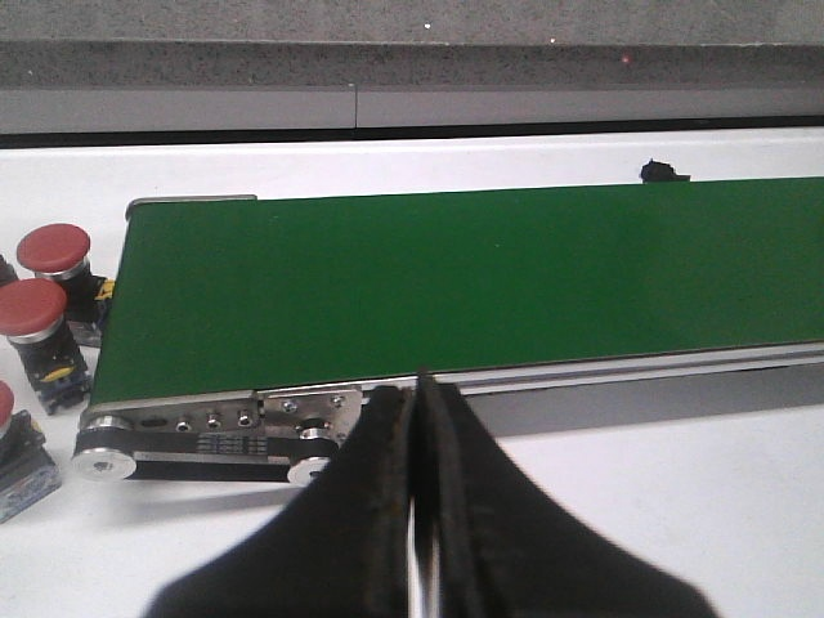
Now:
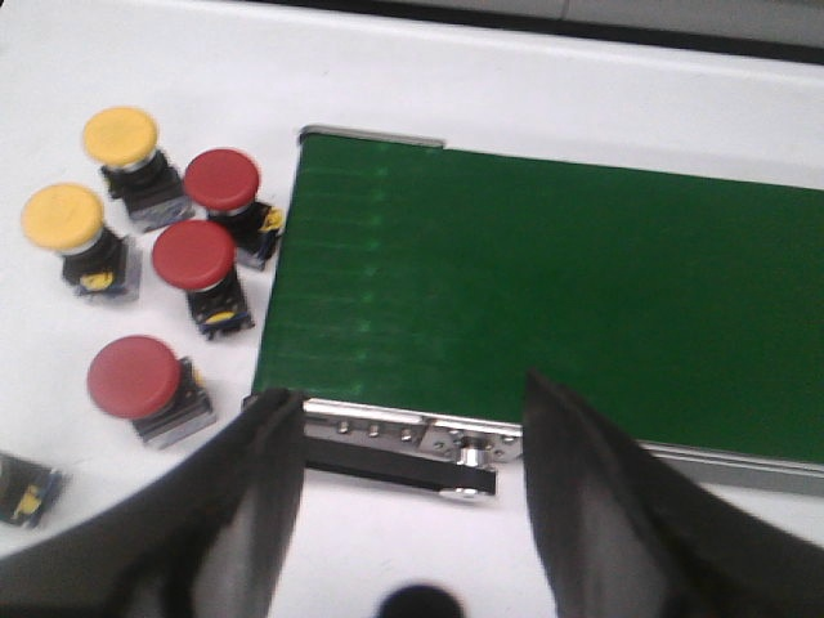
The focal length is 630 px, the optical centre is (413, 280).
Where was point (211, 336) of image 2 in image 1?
[53, 411]
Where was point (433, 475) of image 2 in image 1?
[276, 454]
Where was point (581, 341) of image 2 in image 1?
[390, 315]
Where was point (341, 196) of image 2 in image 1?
[167, 245]
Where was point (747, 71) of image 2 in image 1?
[505, 145]
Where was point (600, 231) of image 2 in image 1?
[395, 238]
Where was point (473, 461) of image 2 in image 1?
[314, 435]
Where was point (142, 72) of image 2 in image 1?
out of view
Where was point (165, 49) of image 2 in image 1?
[1, 189]
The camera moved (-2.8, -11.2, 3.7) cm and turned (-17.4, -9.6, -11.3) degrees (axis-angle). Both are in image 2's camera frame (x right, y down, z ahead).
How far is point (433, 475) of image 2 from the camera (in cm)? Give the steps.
Same point in image 1: (276, 454)
Lens distortion: small
With the camera's turn undone = (276, 454) rotated by (17.4, 9.6, 11.3) degrees = (375, 239)
Shift in y = 239 − 475 = -236 px
Pixels from centre = 239 − 280 = -41 px
Depth = (focal length × move down − pixels from centre × move ahead) ÷ shift = (630 × (-11.2) − (-41) × 3.7) ÷ (-236) = (-7056 − (-151.7)) ÷ (-236) = -6904.3 ÷ (-236) = 29.3 cm
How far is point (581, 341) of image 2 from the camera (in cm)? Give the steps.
Same point in image 1: (390, 315)
Lens distortion: small
With the camera's turn undone = (390, 315) rotated by (17.4, 9.6, 11.3) degrees = (510, 126)
Shift in y = 126 − 341 = -215 px
Pixels from centre = 126 − 280 = -154 px
Depth = (focal length × move down − pixels from centre × move ahead) ÷ shift = (630 × (-11.2) − (-154) × 3.7) ÷ (-215) = (-7056 − (-569.8)) ÷ (-215) = -6486.2 ÷ (-215) = 30.2 cm
